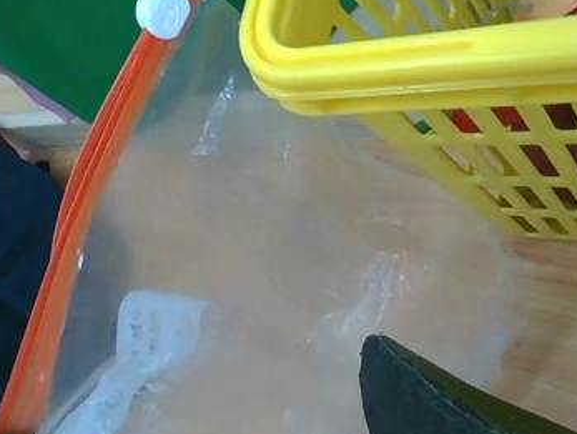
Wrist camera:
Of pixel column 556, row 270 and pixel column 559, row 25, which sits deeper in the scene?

That's pixel column 556, row 270.

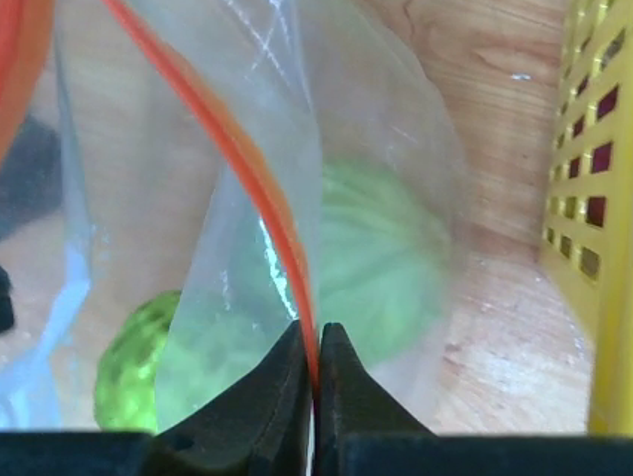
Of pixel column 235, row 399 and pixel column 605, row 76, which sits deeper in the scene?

That's pixel column 605, row 76.

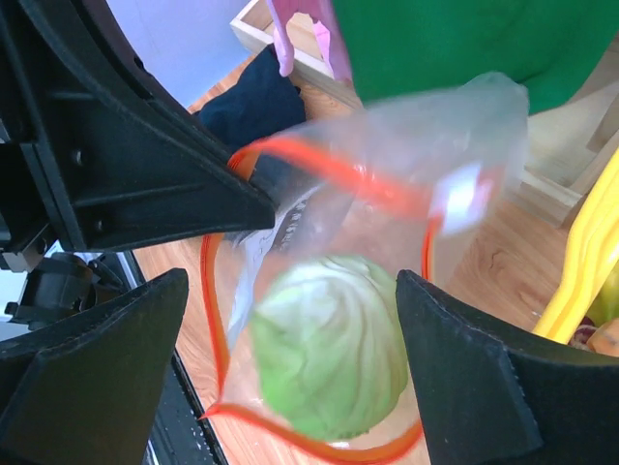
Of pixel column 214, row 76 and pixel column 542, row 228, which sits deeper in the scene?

That's pixel column 214, row 76.

